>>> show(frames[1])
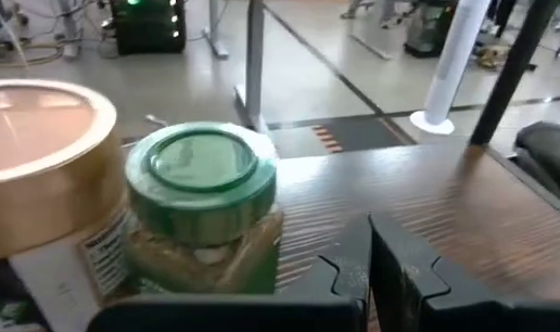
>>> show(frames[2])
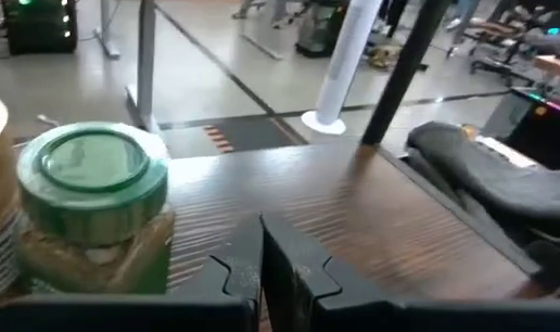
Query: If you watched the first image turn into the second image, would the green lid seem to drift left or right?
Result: Left
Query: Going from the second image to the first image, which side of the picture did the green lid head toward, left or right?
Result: Right
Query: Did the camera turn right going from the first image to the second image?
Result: Yes
